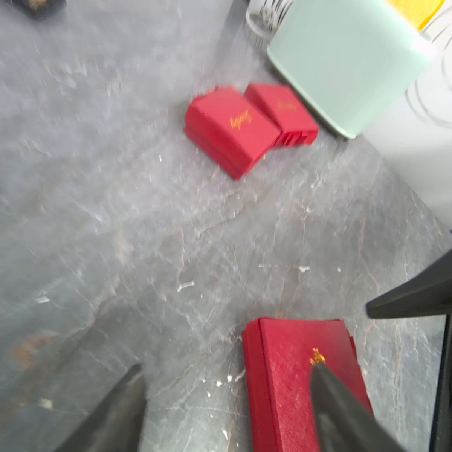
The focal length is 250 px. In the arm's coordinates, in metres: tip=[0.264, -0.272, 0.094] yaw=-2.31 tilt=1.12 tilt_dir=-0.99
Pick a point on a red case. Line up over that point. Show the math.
Red case: pixel (278, 342)
Where the gripper would land: (162, 387)
Gap right in the picture ≈ 0.068 m
Gap up in the picture ≈ 0.024 m
Picture right, in the arm's axes = (cos(yaw), sin(yaw)) = (cos(-2.31), sin(-2.31)) = (-0.674, -0.739)
Picture up, in the arm's axes = (-sin(yaw), cos(yaw)) = (0.739, -0.674)
Move = gap right × picture right + gap up × picture up = 0.068 × (-0.674, -0.739) + 0.024 × (0.739, -0.674) = (-0.028, -0.066) m
New position = tip + move = (0.264, -0.272) + (-0.028, -0.066) = (0.236, -0.338) m
Distance to move = √((-0.028)² + (-0.066)²) = 0.072 m
Lined up before the move (within 0.02 m)? 0.072 ≥ 0.02, so no
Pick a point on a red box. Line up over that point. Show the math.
Red box: pixel (276, 101)
Where the gripper would land: (162, 387)
Gap right in the picture ≈ 0.099 m
Gap up in the picture ≈ 0.314 m
Picture right, in the arm's axes = (cos(yaw), sin(yaw)) = (cos(-2.31), sin(-2.31)) = (-0.674, -0.739)
Picture up, in the arm's axes = (-sin(yaw), cos(yaw)) = (0.739, -0.674)
Move = gap right × picture right + gap up × picture up = 0.099 × (-0.674, -0.739) + 0.314 × (0.739, -0.674) = (0.165, -0.285) m
New position = tip + move = (0.264, -0.272) + (0.165, -0.285) = (0.429, -0.557) m
Distance to move = √(0.165² + (-0.285)²) = 0.329 m
Lined up before the move (within 0.02 m)? 0.329 ≥ 0.02, so no
